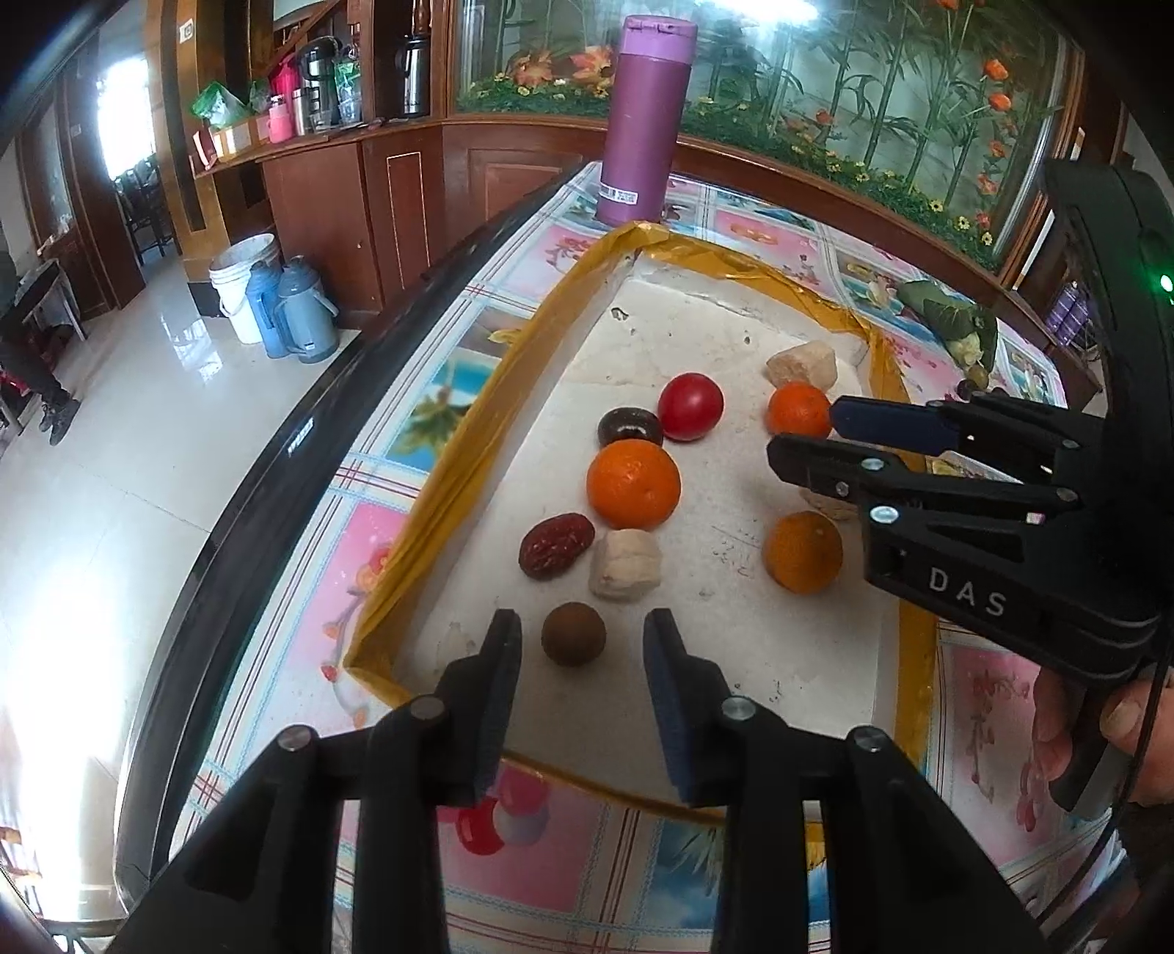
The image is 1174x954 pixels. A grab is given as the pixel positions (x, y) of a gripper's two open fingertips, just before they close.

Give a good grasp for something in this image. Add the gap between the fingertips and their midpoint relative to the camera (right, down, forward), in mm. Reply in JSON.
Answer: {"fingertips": [[529, 476], [711, 591]], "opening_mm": 84, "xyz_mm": [14, 10, 171]}

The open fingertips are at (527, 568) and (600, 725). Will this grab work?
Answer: No

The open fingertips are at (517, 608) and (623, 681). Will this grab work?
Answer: Yes

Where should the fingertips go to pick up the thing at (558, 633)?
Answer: [[513, 621], [632, 658]]

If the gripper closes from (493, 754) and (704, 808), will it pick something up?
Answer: Yes

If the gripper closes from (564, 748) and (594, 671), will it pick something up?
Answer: No

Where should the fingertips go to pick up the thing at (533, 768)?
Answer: [[585, 830], [614, 753]]

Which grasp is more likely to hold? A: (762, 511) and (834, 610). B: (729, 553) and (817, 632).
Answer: A

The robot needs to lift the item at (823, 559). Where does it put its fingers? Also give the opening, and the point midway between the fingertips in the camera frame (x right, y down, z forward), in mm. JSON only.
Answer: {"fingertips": [[751, 515], [834, 612]], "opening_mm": 55, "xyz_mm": [89, 24, 172]}

